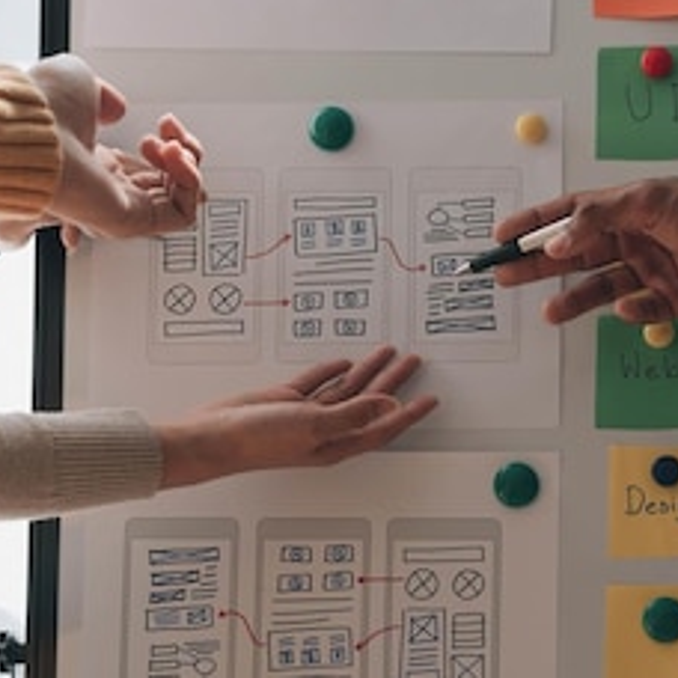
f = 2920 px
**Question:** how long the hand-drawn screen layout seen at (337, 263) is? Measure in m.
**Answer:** 0.29m

